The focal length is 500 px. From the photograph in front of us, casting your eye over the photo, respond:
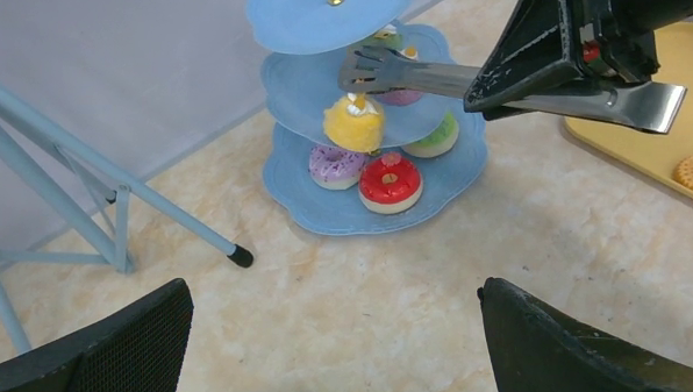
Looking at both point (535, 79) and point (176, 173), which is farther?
point (176, 173)

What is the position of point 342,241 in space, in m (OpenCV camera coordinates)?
(-0.005, 0.049, 0.538)

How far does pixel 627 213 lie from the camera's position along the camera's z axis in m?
0.49

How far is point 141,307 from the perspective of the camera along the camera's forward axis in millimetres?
114

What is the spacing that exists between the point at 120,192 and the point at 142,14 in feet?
0.80

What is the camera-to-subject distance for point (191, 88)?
2.188ft

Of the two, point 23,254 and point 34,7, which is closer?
point 23,254

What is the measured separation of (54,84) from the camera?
573mm

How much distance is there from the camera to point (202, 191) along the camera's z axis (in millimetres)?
631

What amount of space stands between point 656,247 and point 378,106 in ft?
0.94

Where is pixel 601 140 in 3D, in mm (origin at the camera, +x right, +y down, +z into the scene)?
(272, -59, 544)

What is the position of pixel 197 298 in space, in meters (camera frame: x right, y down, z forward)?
(-0.161, 0.110, 0.531)

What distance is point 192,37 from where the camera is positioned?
631 millimetres

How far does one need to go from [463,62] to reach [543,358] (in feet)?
2.02

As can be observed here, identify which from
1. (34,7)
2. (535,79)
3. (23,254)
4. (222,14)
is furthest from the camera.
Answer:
(222,14)

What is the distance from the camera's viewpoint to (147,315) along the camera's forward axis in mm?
112

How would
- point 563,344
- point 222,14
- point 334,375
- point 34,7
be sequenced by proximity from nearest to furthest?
1. point 563,344
2. point 334,375
3. point 34,7
4. point 222,14

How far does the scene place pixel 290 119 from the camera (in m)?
0.50

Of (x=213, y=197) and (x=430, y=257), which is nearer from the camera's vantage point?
(x=430, y=257)

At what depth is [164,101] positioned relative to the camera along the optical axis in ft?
2.15

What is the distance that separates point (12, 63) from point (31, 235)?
0.764 ft

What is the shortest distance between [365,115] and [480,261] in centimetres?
18.2

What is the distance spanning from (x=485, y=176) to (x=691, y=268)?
0.677 ft
